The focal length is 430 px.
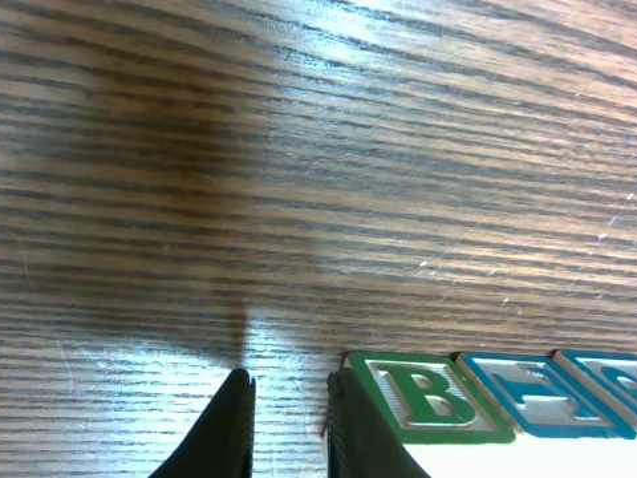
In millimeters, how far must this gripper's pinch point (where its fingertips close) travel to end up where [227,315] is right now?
21

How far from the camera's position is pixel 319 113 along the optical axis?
0.282ft

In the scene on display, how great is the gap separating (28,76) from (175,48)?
1.03 inches

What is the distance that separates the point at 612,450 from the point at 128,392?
108 mm

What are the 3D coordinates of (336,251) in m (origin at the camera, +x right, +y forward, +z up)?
(0.004, 0.097, -0.003)

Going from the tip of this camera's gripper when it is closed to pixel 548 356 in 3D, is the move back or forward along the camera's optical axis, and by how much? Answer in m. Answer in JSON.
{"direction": "forward", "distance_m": 0.029}

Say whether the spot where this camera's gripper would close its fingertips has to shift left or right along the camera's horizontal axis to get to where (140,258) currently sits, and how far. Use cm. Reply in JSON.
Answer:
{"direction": "left", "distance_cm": 2.9}

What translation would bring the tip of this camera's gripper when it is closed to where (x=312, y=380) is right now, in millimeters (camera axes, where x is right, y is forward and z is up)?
(7, 14, -2)

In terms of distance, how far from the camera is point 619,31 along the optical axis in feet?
0.309

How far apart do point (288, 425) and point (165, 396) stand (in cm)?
3.3

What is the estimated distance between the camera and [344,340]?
0.107m

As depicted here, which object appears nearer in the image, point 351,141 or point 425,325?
point 351,141

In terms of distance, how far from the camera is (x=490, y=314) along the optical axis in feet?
0.374

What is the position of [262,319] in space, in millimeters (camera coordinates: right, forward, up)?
(-13, 99, -19)

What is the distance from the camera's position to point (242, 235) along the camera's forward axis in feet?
0.299

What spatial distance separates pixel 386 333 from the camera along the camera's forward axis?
0.109 metres

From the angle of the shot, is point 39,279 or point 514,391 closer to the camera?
point 39,279

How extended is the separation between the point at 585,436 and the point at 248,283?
0.259ft

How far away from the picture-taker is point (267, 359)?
0.104 meters

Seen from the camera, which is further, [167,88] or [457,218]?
[457,218]

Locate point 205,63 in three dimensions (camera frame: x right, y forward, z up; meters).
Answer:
(-0.021, 0.078, 0.032)

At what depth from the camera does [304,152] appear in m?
0.088

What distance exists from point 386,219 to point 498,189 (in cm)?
2.7

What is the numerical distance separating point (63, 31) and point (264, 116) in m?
0.038

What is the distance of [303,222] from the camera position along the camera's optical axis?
9.3 cm
